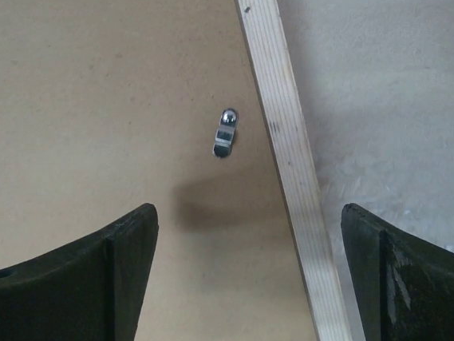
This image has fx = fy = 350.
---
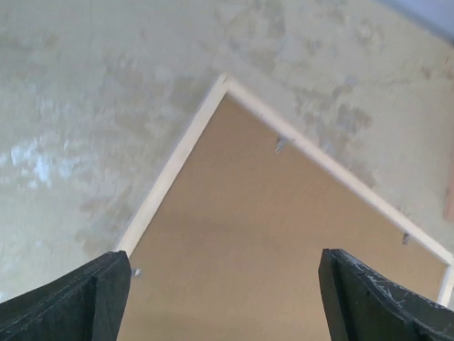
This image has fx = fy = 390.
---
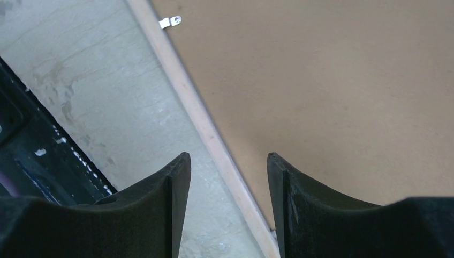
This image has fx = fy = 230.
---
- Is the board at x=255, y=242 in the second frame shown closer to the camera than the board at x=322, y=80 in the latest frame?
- Nope.
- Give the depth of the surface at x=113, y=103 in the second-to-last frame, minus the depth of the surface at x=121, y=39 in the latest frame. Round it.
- 6 inches.
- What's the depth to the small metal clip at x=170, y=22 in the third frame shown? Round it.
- Approx. 9 inches.
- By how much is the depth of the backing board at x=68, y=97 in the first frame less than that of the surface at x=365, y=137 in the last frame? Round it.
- 2 inches.
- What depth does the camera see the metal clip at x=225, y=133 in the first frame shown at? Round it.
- Approx. 7 inches.
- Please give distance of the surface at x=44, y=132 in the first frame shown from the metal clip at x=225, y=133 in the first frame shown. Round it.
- Approx. 4 inches.
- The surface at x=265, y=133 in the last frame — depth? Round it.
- Approx. 9 inches.
